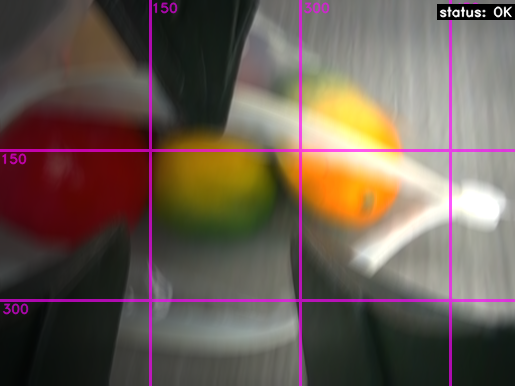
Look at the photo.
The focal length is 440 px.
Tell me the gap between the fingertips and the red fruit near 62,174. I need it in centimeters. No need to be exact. Approximately 8 cm.
